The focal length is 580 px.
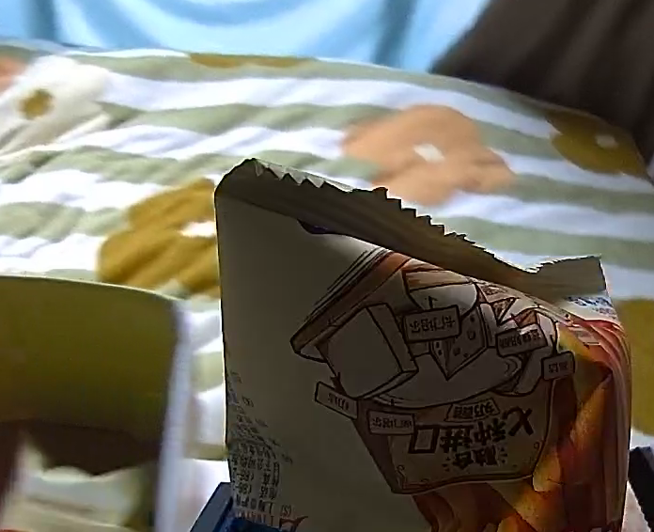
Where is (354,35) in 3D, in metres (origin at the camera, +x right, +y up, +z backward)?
(0.055, 0.580, -1.373)

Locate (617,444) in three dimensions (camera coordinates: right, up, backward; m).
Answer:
(0.046, -0.028, -0.081)

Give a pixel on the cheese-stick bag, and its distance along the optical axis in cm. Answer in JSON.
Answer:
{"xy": [412, 490], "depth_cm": 8.3}

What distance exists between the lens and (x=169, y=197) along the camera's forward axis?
2.742 feet

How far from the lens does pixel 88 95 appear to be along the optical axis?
37.47 inches

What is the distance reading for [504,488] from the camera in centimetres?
7.9

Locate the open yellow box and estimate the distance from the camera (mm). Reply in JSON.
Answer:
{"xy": [18, 339], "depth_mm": 329}

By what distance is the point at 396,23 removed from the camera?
1.356 meters

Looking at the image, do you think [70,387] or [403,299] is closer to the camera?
[403,299]

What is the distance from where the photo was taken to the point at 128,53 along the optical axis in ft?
3.457

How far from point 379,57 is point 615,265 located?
2.798ft

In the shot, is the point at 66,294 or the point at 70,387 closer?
the point at 66,294

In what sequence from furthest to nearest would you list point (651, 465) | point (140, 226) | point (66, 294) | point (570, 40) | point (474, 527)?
point (570, 40)
point (140, 226)
point (66, 294)
point (651, 465)
point (474, 527)

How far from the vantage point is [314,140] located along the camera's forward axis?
956 mm

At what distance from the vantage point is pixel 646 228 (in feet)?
2.985

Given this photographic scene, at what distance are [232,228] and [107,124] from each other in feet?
3.141

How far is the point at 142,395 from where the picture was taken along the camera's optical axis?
1.142 feet

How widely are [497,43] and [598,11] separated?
0.802ft

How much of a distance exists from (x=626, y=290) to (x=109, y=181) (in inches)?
31.69
